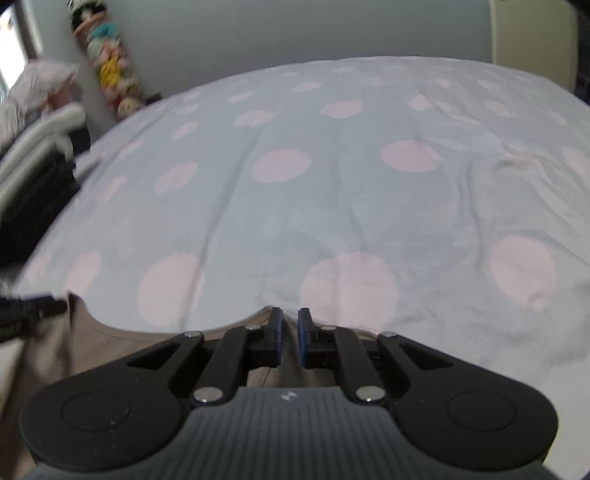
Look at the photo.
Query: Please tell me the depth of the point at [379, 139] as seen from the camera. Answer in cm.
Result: 34.0 cm
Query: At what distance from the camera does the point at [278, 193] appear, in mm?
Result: 290 mm
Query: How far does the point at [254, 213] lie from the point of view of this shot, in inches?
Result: 10.8 in
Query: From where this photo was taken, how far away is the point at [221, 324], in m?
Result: 0.196 m
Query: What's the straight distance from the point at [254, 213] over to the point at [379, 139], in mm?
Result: 203 mm
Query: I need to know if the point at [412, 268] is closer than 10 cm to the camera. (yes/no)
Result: No
